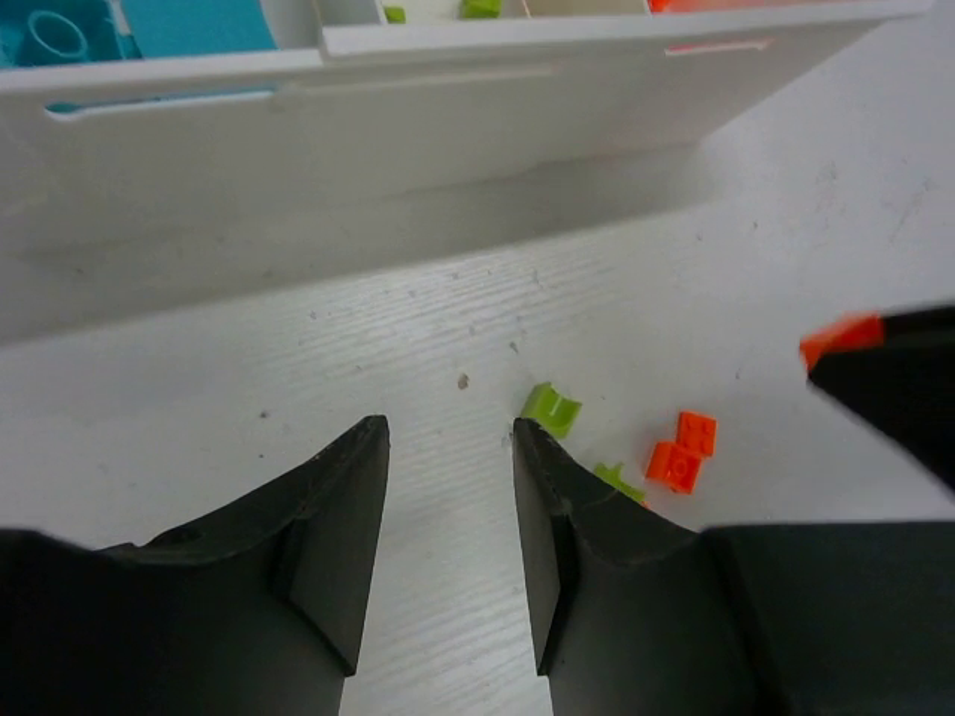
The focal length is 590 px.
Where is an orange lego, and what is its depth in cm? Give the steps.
Position in the image: (694, 425)
Endpoints: (694, 451), (698, 414)
Size in the image = √((698 − 694)² + (451 − 414)²) = 37 px
Actual size ≈ 1.5 cm
Distance from the camera = focal length × actual size ÷ size in the image = 590 × 1.5 ÷ 37 = 23.9 cm
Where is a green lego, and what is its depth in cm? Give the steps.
Position in the image: (545, 406)
Endpoints: (528, 396), (572, 422)
Size in the image = √((572 − 528)² + (422 − 396)²) = 51 px
Actual size ≈ 1.8 cm
Distance from the camera = focal length × actual size ÷ size in the image = 590 × 1.8 ÷ 51 = 20.8 cm
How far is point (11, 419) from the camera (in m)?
0.173
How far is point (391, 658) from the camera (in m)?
0.193
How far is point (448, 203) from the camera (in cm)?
22.6
